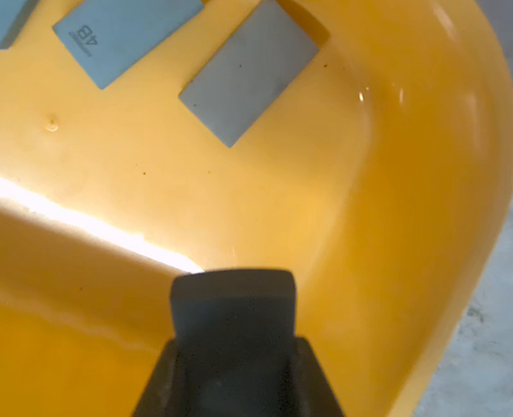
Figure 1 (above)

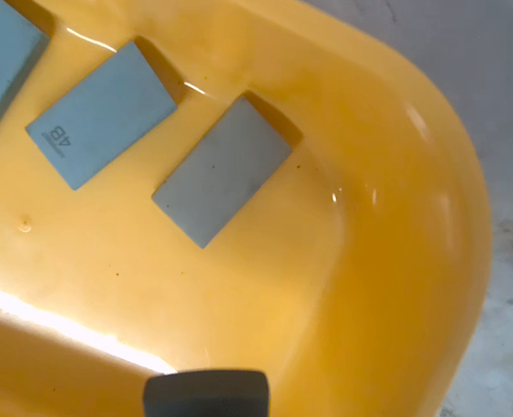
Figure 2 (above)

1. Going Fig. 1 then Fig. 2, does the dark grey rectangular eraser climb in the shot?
no
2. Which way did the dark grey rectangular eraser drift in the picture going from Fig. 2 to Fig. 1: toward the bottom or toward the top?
toward the top
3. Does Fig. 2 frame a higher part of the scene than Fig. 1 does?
yes
